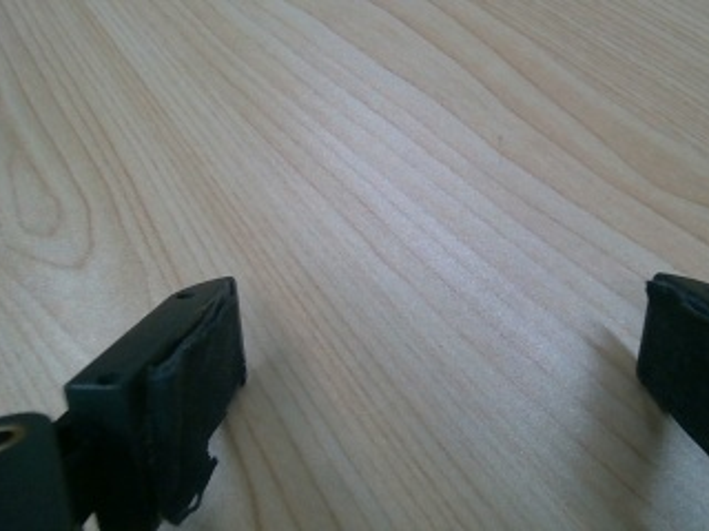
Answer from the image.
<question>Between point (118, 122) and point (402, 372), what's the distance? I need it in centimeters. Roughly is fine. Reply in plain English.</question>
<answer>Measured in 3D, the distance from point (118, 122) to point (402, 372) is 11 cm.</answer>
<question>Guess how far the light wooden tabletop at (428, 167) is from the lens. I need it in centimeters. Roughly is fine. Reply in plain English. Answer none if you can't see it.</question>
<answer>In camera coordinates, the light wooden tabletop at (428, 167) has a depth of 13 cm.</answer>
